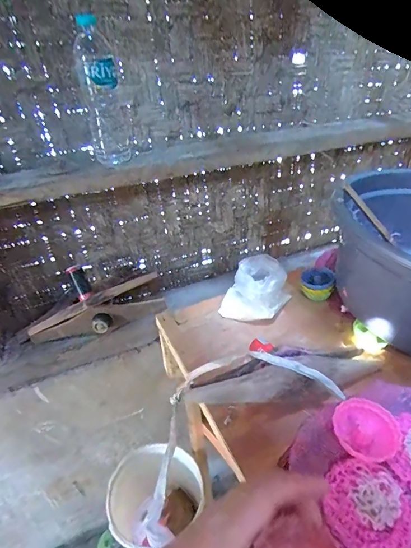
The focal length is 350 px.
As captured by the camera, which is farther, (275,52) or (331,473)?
(275,52)

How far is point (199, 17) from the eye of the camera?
0.66 m

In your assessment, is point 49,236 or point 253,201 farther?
point 253,201

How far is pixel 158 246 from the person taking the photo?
33.77 inches

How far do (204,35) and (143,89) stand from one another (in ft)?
0.51

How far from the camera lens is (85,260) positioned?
797 millimetres

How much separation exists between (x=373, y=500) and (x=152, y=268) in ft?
2.19

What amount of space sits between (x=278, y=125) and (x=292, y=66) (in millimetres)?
120

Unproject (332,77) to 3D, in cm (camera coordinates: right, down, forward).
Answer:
(29.6, -45.8, 81.7)

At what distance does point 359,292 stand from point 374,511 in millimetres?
336

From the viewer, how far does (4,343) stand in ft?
2.53

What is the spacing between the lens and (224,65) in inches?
28.43

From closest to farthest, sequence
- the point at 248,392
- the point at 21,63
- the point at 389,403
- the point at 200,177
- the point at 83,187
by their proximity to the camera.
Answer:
1. the point at 389,403
2. the point at 248,392
3. the point at 21,63
4. the point at 83,187
5. the point at 200,177

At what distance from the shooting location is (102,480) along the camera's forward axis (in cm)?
102.5

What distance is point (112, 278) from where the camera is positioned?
84.7cm

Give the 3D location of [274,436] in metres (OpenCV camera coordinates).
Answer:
(0.095, 0.224, 0.483)

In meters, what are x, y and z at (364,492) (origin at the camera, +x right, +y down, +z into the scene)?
(0.146, 0.199, 0.320)

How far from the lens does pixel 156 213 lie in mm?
814

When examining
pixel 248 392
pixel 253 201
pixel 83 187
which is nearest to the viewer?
pixel 248 392

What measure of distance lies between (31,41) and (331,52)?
2.035ft

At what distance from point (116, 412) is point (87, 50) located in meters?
0.79

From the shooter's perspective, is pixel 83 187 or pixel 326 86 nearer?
pixel 83 187

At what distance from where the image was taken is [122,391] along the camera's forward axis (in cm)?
86.5
